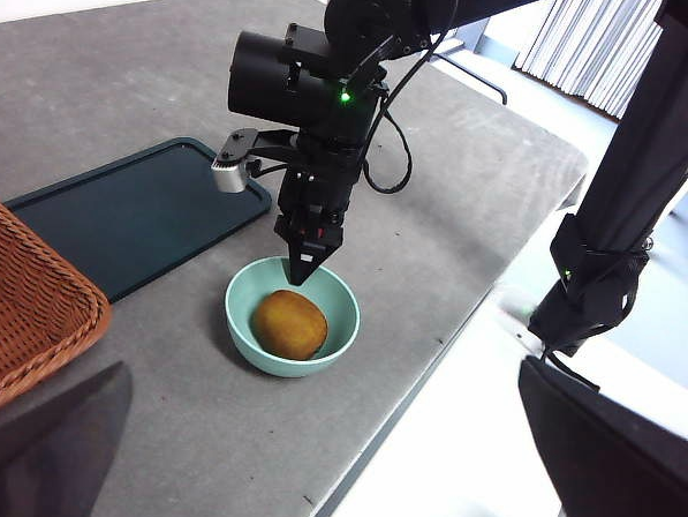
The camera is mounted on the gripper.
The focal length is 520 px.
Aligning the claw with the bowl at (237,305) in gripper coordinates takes 8.4 cm to the left and 14.7 cm down.
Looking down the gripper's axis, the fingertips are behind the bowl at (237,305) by 32.7 cm.
